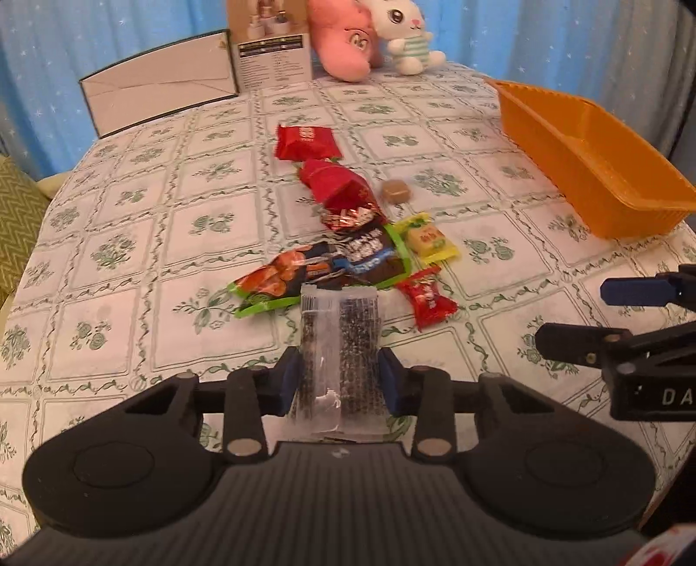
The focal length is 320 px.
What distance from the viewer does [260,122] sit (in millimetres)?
375

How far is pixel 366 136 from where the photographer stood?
33.8 cm

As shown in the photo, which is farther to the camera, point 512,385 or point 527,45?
point 527,45

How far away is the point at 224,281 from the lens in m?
0.212

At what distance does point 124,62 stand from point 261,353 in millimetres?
523

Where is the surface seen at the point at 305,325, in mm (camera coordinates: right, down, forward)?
(-17, 24, 158)

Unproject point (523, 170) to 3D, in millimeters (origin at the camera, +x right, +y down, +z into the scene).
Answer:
(196, -114, 297)

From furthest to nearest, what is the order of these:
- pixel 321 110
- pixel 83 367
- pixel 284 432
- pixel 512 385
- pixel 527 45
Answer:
pixel 527 45 > pixel 321 110 > pixel 83 367 > pixel 284 432 > pixel 512 385

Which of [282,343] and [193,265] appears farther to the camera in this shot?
[193,265]

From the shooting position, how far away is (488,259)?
21.7cm

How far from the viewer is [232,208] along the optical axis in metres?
0.264

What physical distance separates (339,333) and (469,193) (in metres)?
0.192

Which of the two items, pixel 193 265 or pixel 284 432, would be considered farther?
pixel 193 265

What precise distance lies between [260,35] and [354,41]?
0.164 meters

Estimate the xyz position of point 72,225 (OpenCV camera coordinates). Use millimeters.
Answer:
(-298, -57, 268)

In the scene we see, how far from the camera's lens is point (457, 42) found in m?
0.668

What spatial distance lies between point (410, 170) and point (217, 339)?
0.226 metres

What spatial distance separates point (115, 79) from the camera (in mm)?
364

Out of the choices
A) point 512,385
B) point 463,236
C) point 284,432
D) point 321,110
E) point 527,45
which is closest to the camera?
point 512,385

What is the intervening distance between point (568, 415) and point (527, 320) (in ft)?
0.449

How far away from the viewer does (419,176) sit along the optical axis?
0.285 meters

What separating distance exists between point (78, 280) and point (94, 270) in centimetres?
1.9

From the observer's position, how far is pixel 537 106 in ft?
1.122
